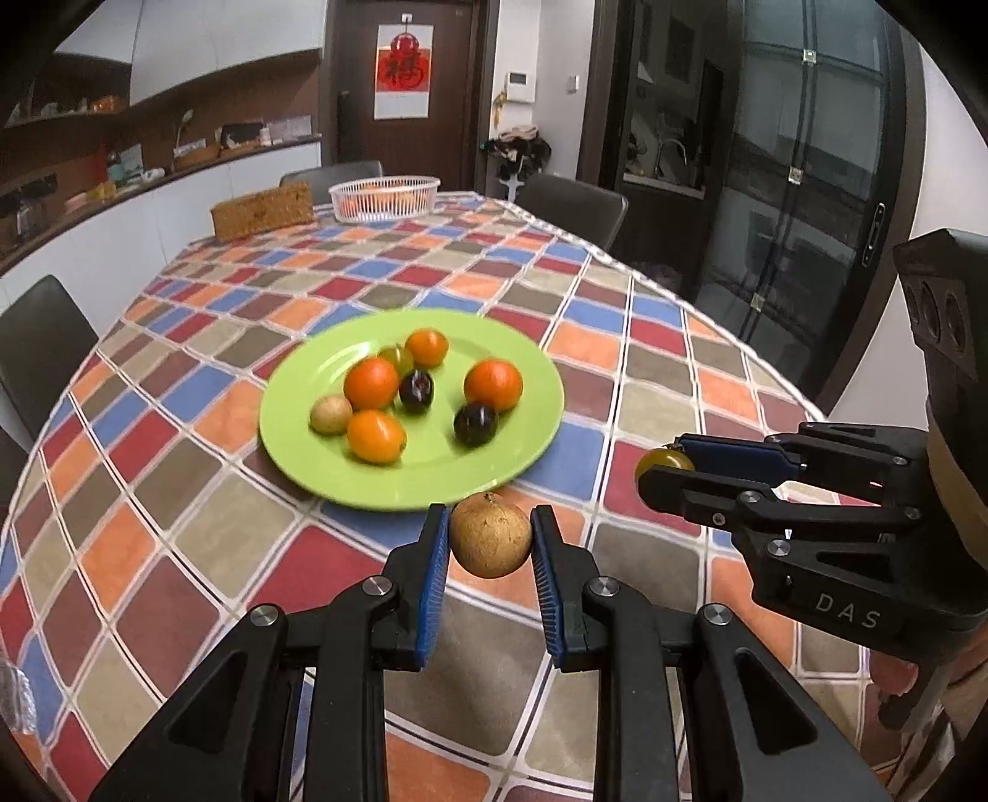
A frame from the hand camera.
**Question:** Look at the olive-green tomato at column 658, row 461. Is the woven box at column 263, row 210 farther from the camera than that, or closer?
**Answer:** farther

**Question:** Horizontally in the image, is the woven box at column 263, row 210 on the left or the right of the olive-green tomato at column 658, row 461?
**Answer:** left

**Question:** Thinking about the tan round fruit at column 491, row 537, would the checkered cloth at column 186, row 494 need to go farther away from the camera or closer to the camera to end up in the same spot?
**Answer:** closer

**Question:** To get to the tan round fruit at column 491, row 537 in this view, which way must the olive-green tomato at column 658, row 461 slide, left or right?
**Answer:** left

